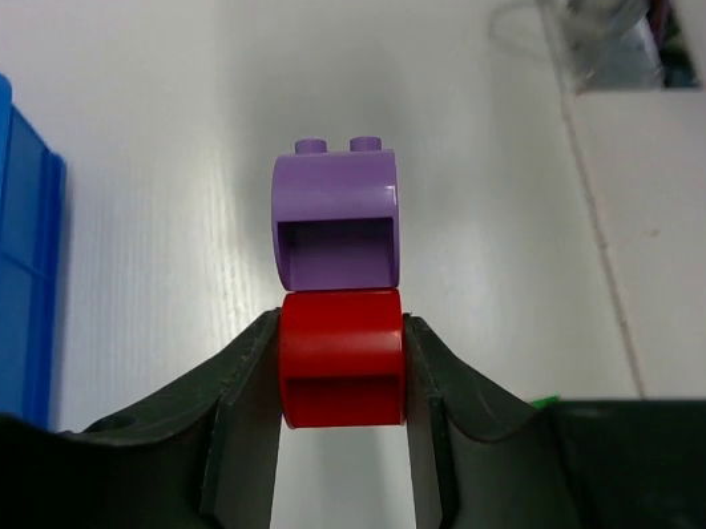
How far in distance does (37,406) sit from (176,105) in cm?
21.1

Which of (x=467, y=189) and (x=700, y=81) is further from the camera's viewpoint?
(x=700, y=81)

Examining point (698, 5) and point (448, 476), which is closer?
point (448, 476)

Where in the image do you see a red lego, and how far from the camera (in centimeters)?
(342, 372), 13.3 centimeters

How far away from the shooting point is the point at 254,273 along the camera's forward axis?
1.115ft

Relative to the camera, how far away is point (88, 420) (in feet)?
0.998

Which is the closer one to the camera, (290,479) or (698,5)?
(290,479)

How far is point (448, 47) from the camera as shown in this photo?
410mm

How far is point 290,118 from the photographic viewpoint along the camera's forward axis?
0.375 metres

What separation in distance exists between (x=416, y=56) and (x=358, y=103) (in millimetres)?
65

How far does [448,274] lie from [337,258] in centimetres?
22.5

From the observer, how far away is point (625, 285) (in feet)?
1.201

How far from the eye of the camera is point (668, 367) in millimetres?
352

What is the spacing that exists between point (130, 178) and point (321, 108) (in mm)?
140

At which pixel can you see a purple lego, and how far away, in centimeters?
(334,217), 13.1 centimeters

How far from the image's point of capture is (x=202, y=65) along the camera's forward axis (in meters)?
0.378

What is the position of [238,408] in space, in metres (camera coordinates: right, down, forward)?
(-0.020, 0.025, 0.091)

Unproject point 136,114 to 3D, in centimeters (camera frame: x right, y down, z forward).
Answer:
(-14.9, -10.3, 36.2)

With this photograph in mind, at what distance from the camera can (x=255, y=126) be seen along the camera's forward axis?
37.0 centimetres
